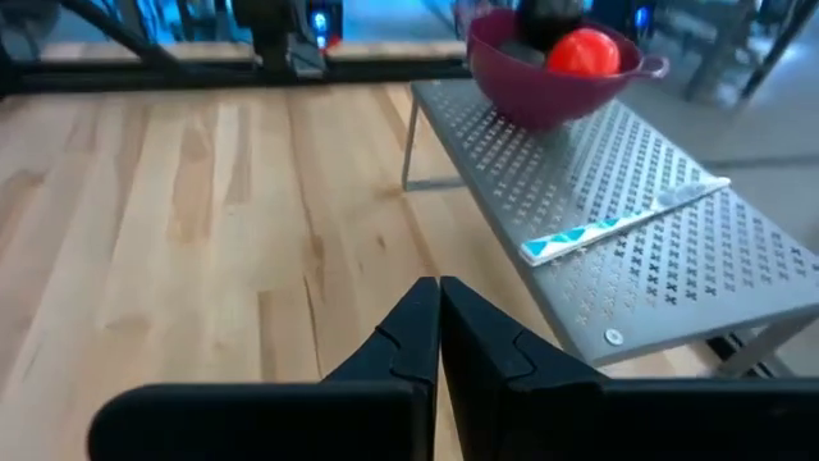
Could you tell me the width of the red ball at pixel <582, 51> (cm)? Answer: 5.3 centimeters or so.
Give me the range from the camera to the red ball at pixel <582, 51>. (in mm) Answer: Estimated at 321 millimeters.
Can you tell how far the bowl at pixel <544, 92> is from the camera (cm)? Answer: 32.8 centimeters, roughly.
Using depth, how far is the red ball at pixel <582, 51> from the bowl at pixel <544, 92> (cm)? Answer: Just about 4.1 centimeters.
